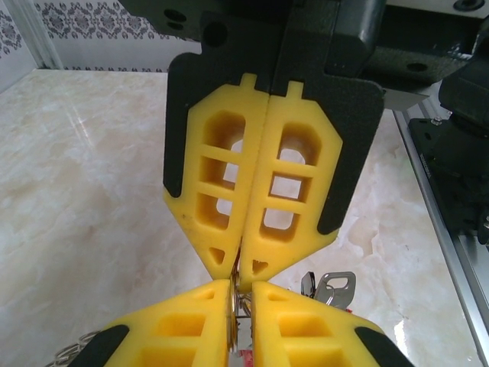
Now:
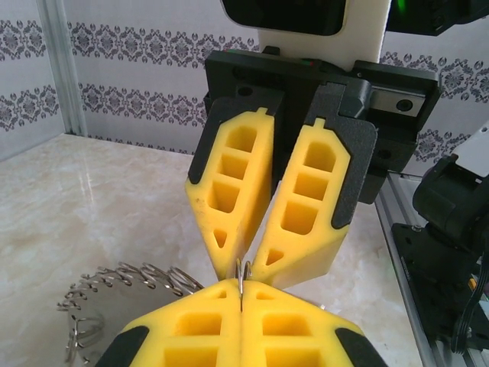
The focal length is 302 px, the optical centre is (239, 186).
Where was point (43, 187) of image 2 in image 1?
[27, 132]
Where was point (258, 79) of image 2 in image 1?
moved
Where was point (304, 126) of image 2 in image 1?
moved
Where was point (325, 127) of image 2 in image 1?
moved
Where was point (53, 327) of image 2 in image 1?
[69, 271]
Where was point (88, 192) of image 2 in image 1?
[76, 130]
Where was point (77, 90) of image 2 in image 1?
[36, 13]
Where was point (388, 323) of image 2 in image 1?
[408, 224]
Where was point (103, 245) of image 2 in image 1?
[102, 184]
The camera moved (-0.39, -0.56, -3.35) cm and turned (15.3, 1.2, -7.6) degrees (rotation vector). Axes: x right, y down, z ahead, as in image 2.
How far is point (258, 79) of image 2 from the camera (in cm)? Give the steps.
In image 1: it moved, so can't triangulate
Depth ≈ 12.7 cm
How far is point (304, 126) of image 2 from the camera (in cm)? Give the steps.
In image 1: it moved, so can't triangulate
Depth ≈ 11.0 cm
